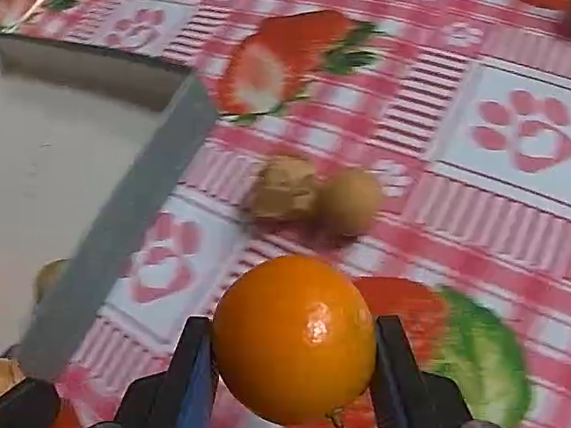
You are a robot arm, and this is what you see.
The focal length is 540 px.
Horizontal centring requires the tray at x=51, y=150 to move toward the right.
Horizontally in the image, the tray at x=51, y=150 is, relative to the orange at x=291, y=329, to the left.
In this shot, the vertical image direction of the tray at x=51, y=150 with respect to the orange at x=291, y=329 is up.
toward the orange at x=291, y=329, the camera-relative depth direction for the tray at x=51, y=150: closer
